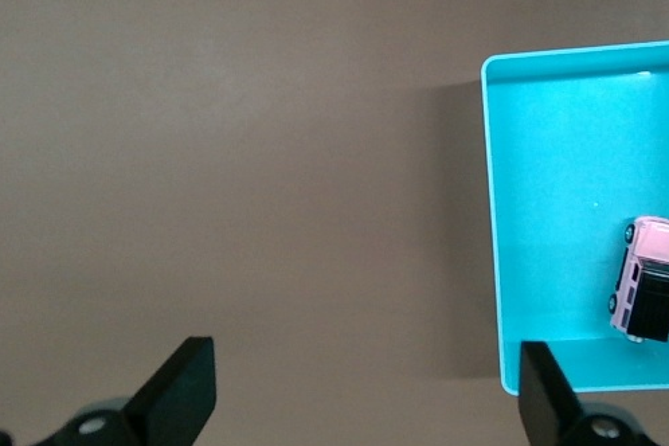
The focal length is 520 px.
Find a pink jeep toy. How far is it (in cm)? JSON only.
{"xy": [642, 301], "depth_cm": 52.7}
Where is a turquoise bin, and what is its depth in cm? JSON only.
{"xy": [615, 133], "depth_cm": 56.6}
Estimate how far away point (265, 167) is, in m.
0.600
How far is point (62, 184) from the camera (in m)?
0.621
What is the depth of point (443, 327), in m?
0.594
